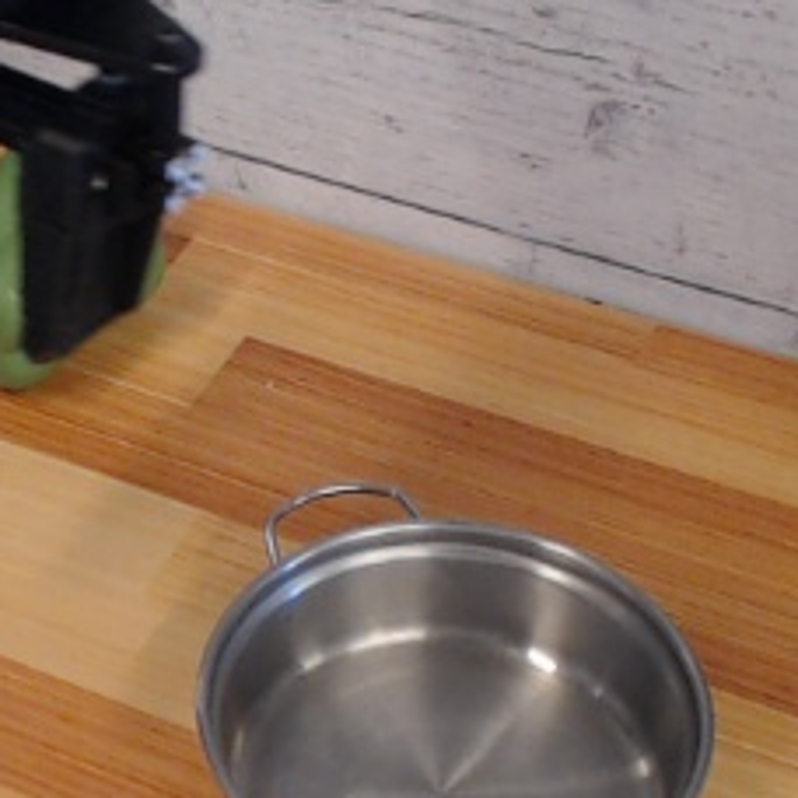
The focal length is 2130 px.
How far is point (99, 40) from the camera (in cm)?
35.8
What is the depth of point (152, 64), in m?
0.352
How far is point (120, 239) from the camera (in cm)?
39.7
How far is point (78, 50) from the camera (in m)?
0.358
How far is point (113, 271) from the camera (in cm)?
39.9
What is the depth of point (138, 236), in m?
0.397
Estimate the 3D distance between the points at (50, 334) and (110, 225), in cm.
2.7
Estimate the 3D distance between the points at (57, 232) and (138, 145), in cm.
2.1
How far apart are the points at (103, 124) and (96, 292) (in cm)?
4.1
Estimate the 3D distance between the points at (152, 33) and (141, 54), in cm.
0.8
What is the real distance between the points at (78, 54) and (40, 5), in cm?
1.5
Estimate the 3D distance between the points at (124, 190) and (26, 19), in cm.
3.4
